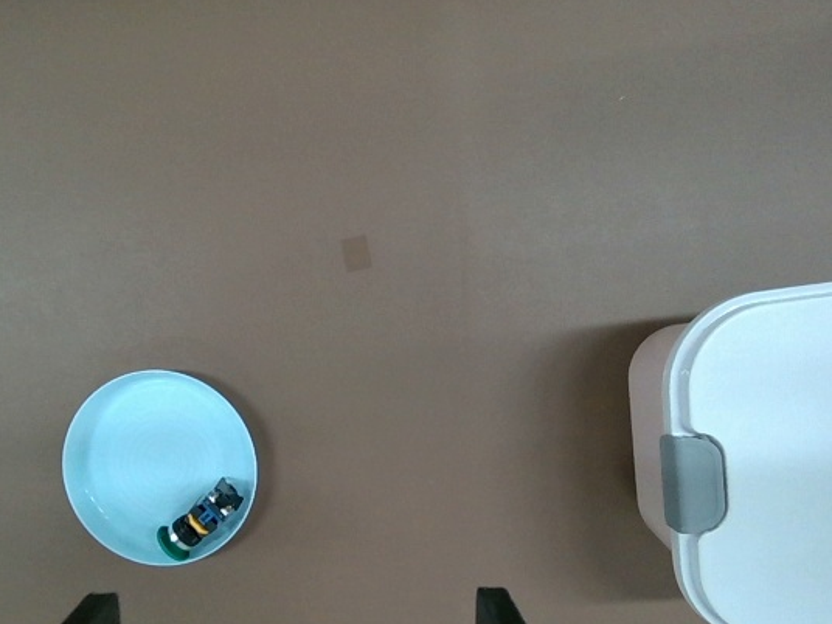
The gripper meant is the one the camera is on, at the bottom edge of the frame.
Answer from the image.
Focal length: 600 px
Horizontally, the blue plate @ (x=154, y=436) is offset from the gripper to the left.
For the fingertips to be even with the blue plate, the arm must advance 404mm.
